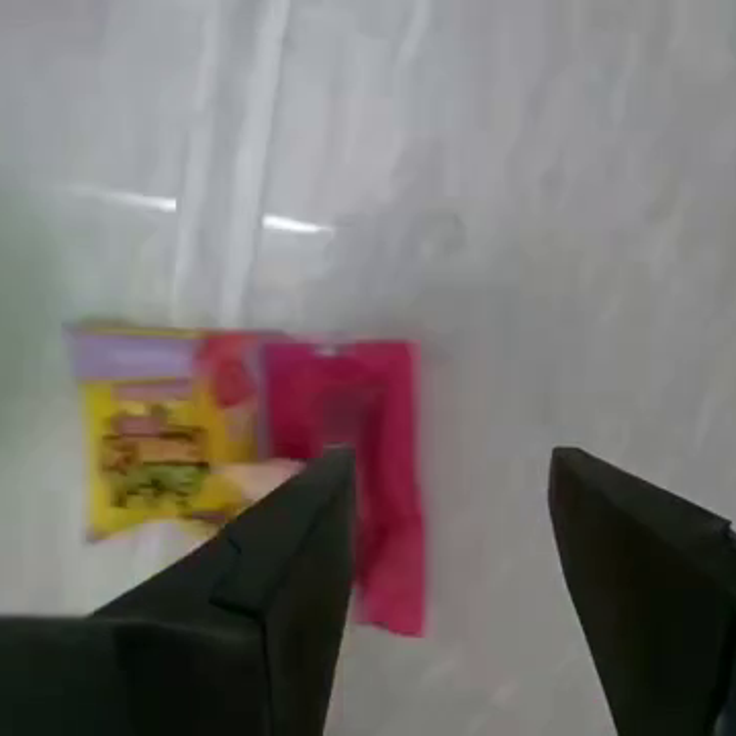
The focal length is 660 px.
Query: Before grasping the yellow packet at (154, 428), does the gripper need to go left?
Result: Yes
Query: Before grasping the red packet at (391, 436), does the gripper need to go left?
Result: Yes
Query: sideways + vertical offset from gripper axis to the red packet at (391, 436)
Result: Left 1.1 cm, down 4.5 cm
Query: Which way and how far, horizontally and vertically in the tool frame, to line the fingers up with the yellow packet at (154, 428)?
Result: Left 8.9 cm, down 3.5 cm
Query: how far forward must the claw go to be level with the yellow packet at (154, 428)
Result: 10.2 cm
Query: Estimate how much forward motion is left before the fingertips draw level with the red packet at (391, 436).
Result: 11.7 cm
